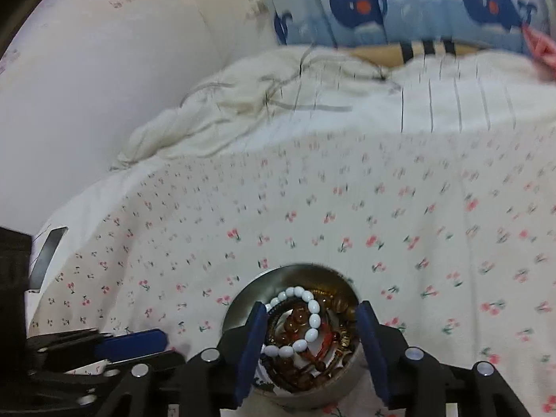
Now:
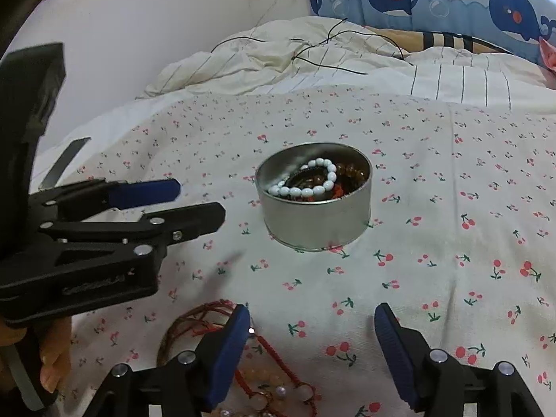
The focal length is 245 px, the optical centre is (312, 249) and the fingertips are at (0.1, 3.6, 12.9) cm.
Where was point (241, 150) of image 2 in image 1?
[214, 252]
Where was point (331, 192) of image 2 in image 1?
[317, 342]
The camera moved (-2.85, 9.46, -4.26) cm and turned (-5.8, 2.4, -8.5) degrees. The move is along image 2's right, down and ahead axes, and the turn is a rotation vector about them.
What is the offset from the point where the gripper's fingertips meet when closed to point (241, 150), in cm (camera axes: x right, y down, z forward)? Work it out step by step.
Same point in image 1: (214, 252)
Lens distortion: too large to triangulate
Depth: about 30.3 cm
Right of the camera: about -9.6 cm
Down from the camera: about -13.3 cm
From the fingertips = (right, down, depth) - fingertips = (-9.6, -13.3, 30.3) - (0.1, 3.6, 12.9) = (-9.7, -16.9, 17.4) cm
Would the fingertips close on that exact spot? no
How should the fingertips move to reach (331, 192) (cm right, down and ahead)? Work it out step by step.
Same point in image 1: (317, 342)
Lens distortion: small
With the camera's turn undone = (317, 342) rotated by (5.8, -2.4, 8.5) degrees = (295, 314)
Shift in y = 314 - 192 = 122 px
Pixels from centre = 314 - 249 = 65 px
Depth = (focal length * move down - pixels from centre * move ahead) / shift = (245 * 9.46 - 65 * (-4.26)) / 122 = (2317.7 - (-276.9)) / 122 = 2594.6 / 122 = 21.3 cm
Right of the camera = (x - centre x) * depth / focal length = (331 - 312) * 21.3 / 245 = 1.7 cm
Down from the camera = (y - centre y) * depth / focal length = (192 - 249) * 21.3 / 245 = -5.0 cm
From the fingertips = (right, down, depth) - fingertips = (1.7, -5.0, 21.3) - (0.1, 3.6, 12.9) = (1.6, -8.6, 8.4) cm
Would the fingertips close on that exact spot? no
